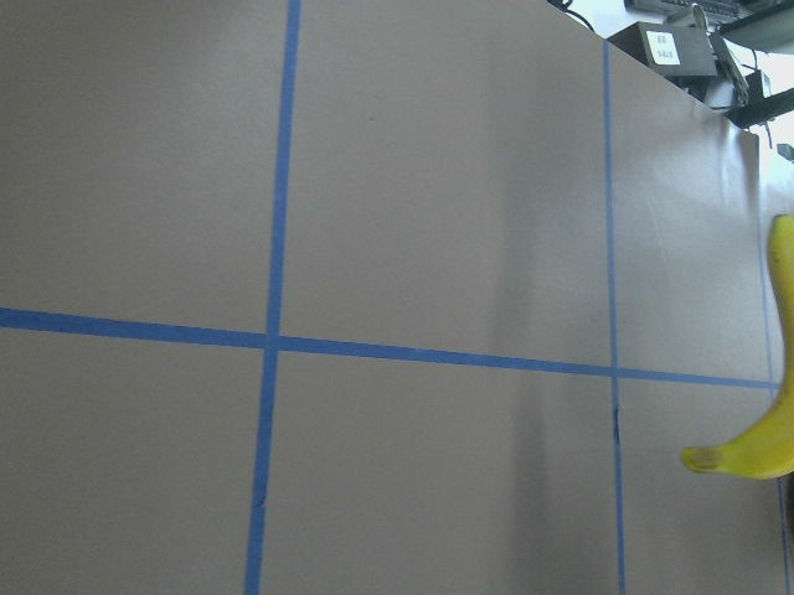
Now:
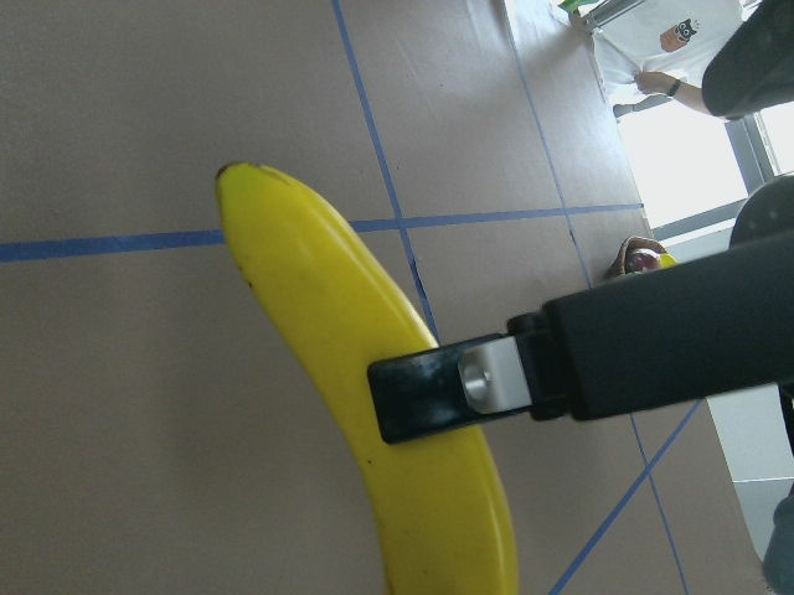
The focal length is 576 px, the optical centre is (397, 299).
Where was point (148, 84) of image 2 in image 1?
[460, 234]
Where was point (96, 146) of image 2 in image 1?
[418, 279]
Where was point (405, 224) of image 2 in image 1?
[617, 374]
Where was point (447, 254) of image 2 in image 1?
[648, 407]
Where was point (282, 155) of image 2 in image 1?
[536, 299]
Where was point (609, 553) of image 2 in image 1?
out of view
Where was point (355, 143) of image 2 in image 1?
[594, 295]
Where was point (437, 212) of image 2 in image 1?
[648, 367]
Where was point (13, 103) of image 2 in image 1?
[379, 242]
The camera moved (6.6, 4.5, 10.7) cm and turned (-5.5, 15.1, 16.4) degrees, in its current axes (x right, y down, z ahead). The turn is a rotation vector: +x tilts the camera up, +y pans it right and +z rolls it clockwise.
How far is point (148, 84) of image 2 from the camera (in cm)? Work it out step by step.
Same point in image 1: (460, 234)
Lens distortion: small
Corrected for the turn = (460, 234) rotated by (5.5, -15.1, -16.4) degrees = (279, 183)
Disparity in x = 279 − 148 = 131 px
Pixels from centre = 279 − 397 = -118 px
Depth = (focal length × move right − pixels from centre × move ahead) ÷ disparity = (576 × 6.6 − (-118) × 10.7) ÷ 131 = (3801.6 − (-1262.6)) ÷ 131 = 5064.2 ÷ 131 = 38.7 cm
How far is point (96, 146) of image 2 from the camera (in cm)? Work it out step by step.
Same point in image 1: (418, 279)
Lens distortion: small
Corrected for the turn = (418, 279) rotated by (5.5, -15.1, -16.4) degrees = (250, 239)
Disparity in x = 250 − 96 = 154 px
Pixels from centre = 250 − 397 = -147 px
Depth = (focal length × move right − pixels from centre × move ahead) ÷ disparity = (576 × 6.6 − (-147) × 10.7) ÷ 154 = (3801.6 − (-1572.9)) ÷ 154 = 5374.5 ÷ 154 = 34.9 cm
